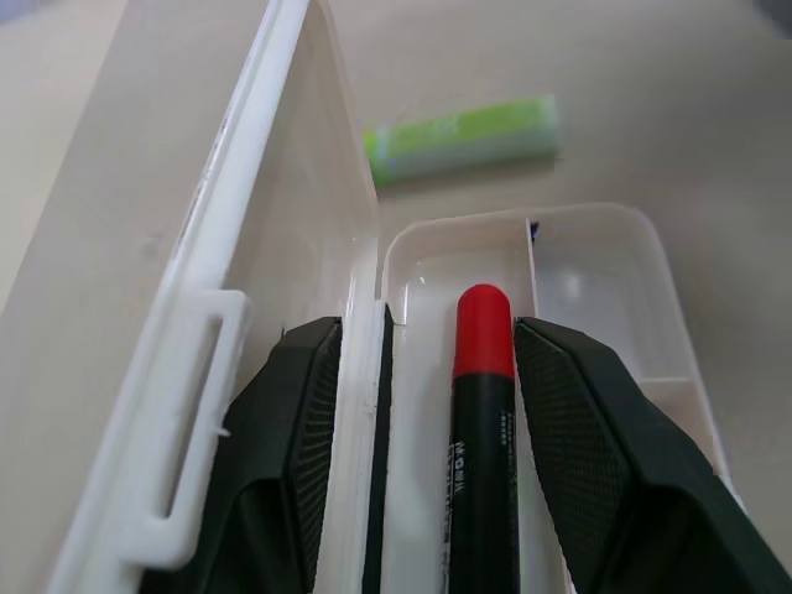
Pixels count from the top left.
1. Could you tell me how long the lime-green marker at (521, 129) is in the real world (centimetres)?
8.3 cm.
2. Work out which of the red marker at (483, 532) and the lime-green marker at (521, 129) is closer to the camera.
The red marker.
